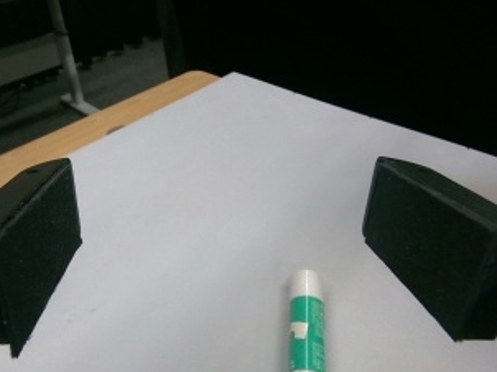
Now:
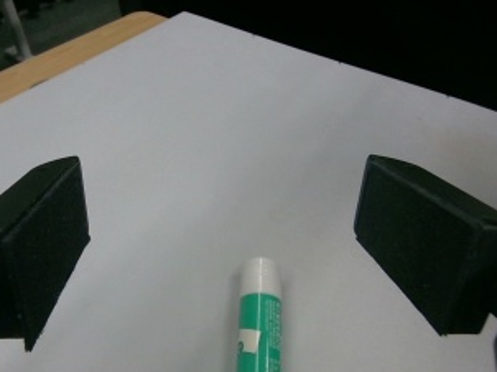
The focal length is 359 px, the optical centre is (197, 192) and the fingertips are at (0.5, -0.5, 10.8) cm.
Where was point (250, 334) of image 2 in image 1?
[300, 326]
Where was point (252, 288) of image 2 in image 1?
[300, 292]
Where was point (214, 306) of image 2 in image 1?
[268, 308]
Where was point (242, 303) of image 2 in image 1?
[292, 304]
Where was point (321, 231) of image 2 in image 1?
[357, 254]
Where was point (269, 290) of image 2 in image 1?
[314, 294]
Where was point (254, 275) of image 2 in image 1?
[301, 283]
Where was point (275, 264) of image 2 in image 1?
[319, 276]
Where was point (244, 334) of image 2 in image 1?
[294, 326]
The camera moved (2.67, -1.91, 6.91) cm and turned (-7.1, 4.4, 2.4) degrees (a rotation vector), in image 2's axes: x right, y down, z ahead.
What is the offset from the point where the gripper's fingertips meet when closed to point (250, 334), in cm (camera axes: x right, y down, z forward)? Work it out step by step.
Same point in image 1: (300, 326)
Lens distortion: small
With the camera's turn undone = (300, 326) rotated by (7.1, -4.4, -2.4) degrees = (272, 272)
Shift in y = 272 - 334 = -62 px
Pixels from centre = 272 - 192 = 80 px
Depth = (focal length × move down - pixels from centre × move ahead) / shift = (359 × (-1.91) - 80 × 6.91) / (-62) = (-685.69 - 552.8) / (-62) = -1238.49 / (-62) = 20.0 cm
Right of the camera = (x - centre x) × depth / focal length = (250 - 197) × 20.0 / 359 = 3.0 cm
Down from the camera = (y - centre y) × depth / focal length = (334 - 192) × 20.0 / 359 = 7.9 cm
Offset = (right, down, depth) - fingertips = (3.0, 7.9, 20.0) - (0.5, -0.5, 10.8) = (2.5, 8.4, 9.2) cm
Between the fingers? no
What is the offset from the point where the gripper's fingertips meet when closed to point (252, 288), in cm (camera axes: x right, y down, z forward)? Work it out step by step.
Same point in image 1: (300, 292)
Lens distortion: small
With the camera's turn undone = (300, 292) rotated by (7.1, -4.4, -2.4) degrees = (272, 240)
Shift in y = 240 - 288 = -48 px
Pixels from centre = 240 - 192 = 48 px
Depth = (focal length × move down - pixels from centre × move ahead) / shift = (359 × (-1.91) - 48 × 6.91) / (-48) = (-685.69 - 331.68) / (-48) = -1017.37 / (-48) = 21.2 cm
Right of the camera = (x - centre x) × depth / focal length = (252 - 197) × 21.2 / 359 = 3.2 cm
Down from the camera = (y - centre y) × depth / focal length = (288 - 192) × 21.2 / 359 = 5.7 cm
Offset = (right, down, depth) - fingertips = (3.2, 5.7, 21.2) - (0.5, -0.5, 10.8) = (2.7, 6.2, 10.4) cm
Between the fingers? no
